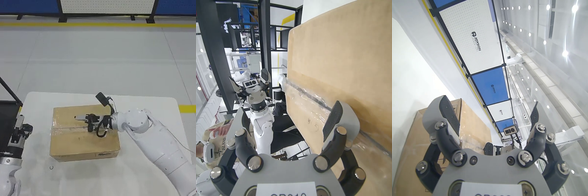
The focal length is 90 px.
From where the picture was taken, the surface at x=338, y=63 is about 10.8 centimetres away.
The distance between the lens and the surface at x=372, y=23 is 6.8 centimetres.
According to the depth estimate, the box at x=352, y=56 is 9.1 centimetres from the camera.
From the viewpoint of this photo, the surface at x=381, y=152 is 8.0 centimetres away.
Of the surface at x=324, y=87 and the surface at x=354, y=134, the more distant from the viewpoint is the surface at x=324, y=87.
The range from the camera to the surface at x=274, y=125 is 86.9 centimetres.
